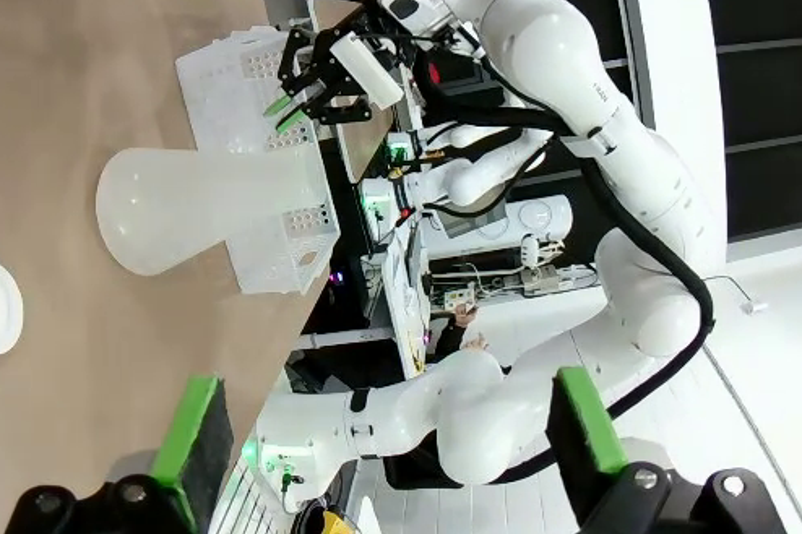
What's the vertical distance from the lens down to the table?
0.280 metres

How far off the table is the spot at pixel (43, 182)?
0.000 metres

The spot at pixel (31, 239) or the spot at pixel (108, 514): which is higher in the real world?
the spot at pixel (108, 514)

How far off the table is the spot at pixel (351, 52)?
0.193 metres

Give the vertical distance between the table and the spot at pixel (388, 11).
0.229 metres

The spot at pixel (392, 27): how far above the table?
0.228 metres

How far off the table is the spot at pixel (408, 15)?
0.245 metres

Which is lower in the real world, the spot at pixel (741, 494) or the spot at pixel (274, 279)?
the spot at pixel (274, 279)

